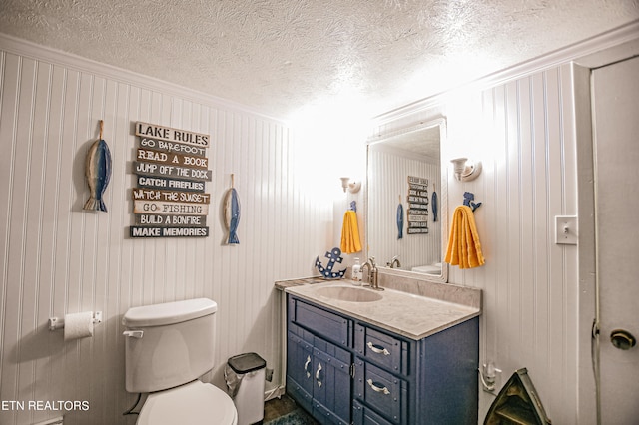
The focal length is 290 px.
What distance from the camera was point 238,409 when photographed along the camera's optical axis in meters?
1.84

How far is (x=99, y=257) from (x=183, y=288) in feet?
1.65

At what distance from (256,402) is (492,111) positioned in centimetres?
235

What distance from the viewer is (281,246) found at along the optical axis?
7.88ft

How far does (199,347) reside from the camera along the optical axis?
170 cm

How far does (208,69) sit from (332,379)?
1.99 meters

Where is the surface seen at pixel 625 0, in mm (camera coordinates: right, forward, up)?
(1198, 1136, 831)

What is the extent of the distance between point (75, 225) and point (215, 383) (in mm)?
1353

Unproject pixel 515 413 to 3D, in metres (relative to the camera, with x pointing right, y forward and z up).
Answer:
(0.96, 1.43, -0.99)

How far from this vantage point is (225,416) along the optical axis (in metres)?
1.35

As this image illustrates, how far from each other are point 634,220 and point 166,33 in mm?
2253

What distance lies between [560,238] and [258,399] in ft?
6.58

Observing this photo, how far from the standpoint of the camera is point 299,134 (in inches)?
99.7

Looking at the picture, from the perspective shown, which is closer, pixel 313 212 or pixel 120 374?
pixel 120 374

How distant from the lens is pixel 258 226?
89.5 inches

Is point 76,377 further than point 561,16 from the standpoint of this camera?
Yes

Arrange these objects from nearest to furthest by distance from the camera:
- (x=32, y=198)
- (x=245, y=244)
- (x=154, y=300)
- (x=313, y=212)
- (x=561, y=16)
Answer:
(x=561, y=16) → (x=32, y=198) → (x=154, y=300) → (x=245, y=244) → (x=313, y=212)

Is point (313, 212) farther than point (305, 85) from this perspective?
Yes

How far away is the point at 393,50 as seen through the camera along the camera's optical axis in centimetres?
149

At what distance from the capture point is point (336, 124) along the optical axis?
2.58 m

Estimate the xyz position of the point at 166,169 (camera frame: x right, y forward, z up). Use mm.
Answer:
(-977, 1849, 277)

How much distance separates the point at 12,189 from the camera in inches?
57.6

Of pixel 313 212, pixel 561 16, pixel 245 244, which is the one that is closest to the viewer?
pixel 561 16
